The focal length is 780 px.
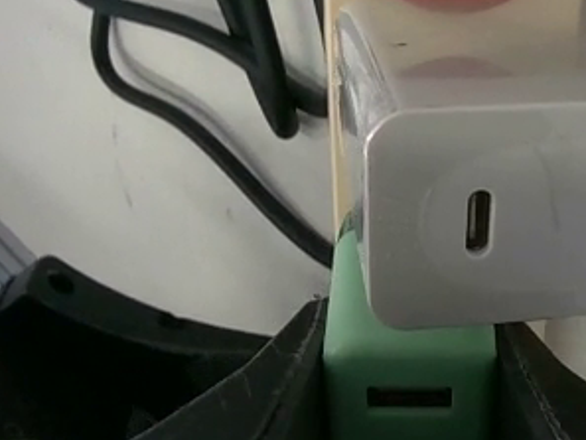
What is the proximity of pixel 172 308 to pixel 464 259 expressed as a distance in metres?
0.325

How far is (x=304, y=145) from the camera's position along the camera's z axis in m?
0.249

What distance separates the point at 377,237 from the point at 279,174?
0.593ft

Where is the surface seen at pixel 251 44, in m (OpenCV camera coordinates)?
(-0.012, -0.053, 0.240)

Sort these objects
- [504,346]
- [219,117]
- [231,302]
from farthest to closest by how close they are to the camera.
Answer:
[231,302] → [219,117] → [504,346]

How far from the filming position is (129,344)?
223 mm

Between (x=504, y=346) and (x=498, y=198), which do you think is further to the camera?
(x=504, y=346)

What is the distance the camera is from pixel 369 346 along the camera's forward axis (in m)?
0.106

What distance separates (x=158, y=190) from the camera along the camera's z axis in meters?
0.360

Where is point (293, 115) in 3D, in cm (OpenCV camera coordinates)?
(0.1, -3.1, 23.3)

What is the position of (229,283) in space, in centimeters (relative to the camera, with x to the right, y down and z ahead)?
(-2.5, 2.6, 33.1)

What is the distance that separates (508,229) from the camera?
0.085 metres

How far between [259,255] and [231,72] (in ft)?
0.231

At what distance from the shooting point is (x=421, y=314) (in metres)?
0.092

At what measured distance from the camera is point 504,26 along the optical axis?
0.358 feet

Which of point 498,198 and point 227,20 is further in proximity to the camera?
point 227,20

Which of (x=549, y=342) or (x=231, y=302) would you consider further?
(x=231, y=302)

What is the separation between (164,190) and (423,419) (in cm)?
26.3

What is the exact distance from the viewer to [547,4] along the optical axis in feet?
0.399

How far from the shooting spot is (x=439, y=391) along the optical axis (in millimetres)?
96

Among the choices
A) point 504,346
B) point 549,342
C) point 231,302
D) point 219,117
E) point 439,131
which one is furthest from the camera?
point 231,302

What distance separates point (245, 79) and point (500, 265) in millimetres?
188
